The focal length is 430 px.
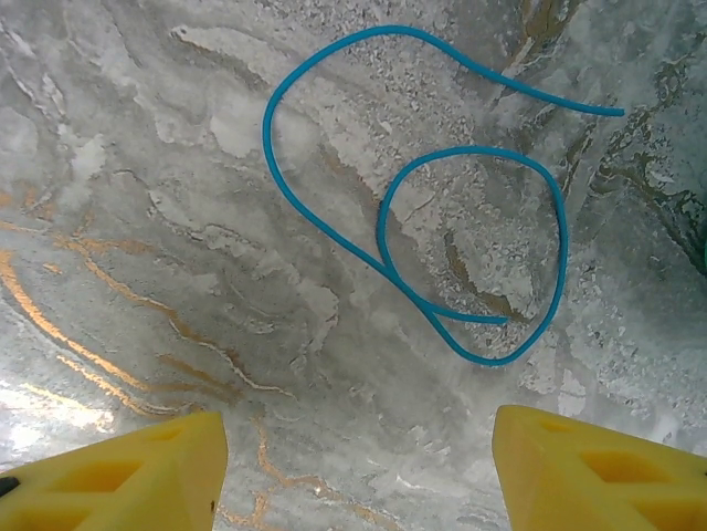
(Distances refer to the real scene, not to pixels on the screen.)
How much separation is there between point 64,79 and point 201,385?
73 millimetres

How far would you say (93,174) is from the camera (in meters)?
0.092

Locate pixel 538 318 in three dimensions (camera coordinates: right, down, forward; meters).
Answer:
(0.056, 0.016, 0.131)

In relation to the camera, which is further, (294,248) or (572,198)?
(572,198)

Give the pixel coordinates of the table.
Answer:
[167,221]

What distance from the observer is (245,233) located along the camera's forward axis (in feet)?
0.337

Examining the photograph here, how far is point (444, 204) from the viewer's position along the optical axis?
116 millimetres

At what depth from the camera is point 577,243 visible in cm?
13.1

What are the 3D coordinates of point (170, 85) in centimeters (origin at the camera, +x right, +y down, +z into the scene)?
(-4.0, -3.9, 9.3)

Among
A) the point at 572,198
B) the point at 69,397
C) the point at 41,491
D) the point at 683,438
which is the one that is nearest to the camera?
the point at 41,491

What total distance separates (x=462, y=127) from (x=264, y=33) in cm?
5.4

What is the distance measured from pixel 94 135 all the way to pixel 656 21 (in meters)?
0.155

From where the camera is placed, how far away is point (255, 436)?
0.112 metres

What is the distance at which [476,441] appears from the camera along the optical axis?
132 millimetres

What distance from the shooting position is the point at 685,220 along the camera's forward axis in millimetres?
142

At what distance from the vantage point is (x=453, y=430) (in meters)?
0.129

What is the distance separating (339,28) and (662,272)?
5.04 inches

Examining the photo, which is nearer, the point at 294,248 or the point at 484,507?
the point at 294,248
